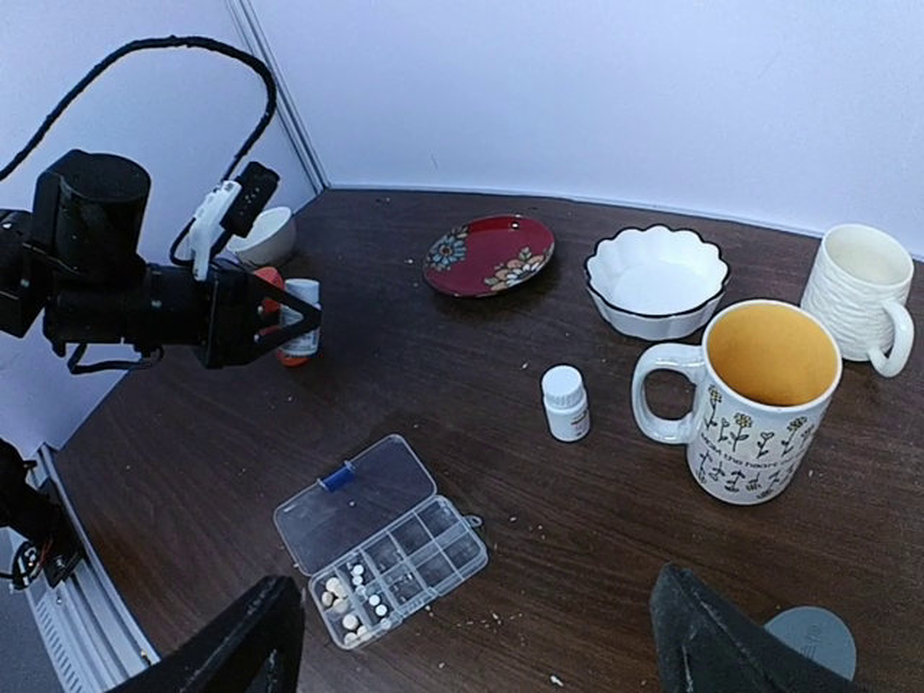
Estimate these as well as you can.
- the white-capped bottle at column 563, row 383 z distance from camera (centimeters): 34.9
- fingertip distance (the pill box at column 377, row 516) (centimeters): 29.8
- lateral correction for the white bowl at column 656, row 280 (centimeters; positive means right): +18.4
- the white-capped bottle at column 563, row 383 offset from gripper (L/R) (centimeters; count right as positive): +6.6
